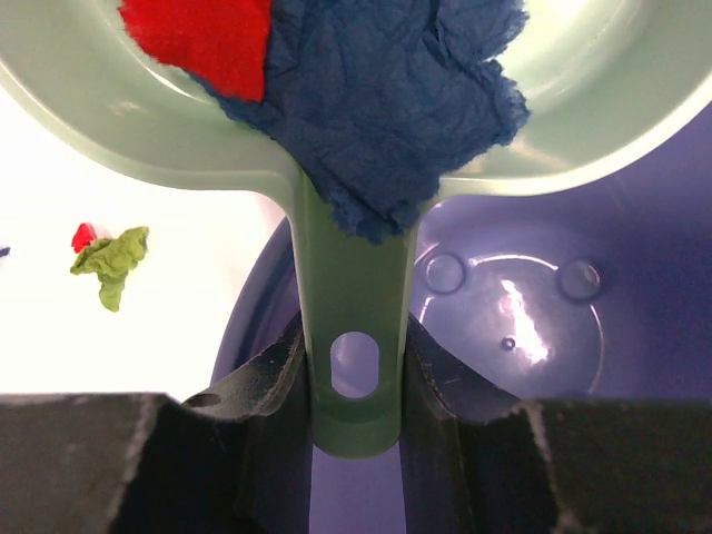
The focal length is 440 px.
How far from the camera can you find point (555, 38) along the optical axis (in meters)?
0.099

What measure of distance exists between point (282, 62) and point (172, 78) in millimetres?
37

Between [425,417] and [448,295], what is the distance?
0.302 metres

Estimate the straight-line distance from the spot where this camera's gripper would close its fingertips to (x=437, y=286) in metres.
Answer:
0.229

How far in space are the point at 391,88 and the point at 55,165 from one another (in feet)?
1.596

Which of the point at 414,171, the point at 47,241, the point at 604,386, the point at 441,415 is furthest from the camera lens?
the point at 47,241

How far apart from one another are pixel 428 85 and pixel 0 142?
546mm

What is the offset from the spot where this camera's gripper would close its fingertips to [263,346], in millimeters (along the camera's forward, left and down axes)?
(11, 35, 11)

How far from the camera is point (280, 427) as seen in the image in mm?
77

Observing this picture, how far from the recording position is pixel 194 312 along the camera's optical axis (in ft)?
1.353

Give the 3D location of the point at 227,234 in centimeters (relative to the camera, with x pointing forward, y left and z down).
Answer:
(40.8, 12.5, -3.4)

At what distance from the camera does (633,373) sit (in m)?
0.325

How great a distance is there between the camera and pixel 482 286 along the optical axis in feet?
1.194

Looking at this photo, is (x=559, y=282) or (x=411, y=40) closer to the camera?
(x=411, y=40)

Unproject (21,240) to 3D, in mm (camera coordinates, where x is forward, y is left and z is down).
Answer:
(443, 350, -30)

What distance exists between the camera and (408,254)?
0.097 meters

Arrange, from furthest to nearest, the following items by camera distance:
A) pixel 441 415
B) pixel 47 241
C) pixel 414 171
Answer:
pixel 47 241 → pixel 414 171 → pixel 441 415

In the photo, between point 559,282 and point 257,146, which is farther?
point 559,282

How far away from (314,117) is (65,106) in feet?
0.160

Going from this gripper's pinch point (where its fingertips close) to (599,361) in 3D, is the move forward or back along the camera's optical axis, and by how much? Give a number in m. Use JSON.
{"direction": "forward", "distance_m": 0.196}

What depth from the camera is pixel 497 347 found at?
36.1 centimetres

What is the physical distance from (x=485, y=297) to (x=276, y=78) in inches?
12.46

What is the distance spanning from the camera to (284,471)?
8.0 cm

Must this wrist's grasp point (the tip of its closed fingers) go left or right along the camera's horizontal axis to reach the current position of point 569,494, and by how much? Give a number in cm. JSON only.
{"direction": "right", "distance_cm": 1.6}

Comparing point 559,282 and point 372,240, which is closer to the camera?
point 372,240

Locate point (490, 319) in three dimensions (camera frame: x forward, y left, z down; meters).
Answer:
(0.363, -0.108, 0.042)

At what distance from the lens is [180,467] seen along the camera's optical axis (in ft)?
0.146
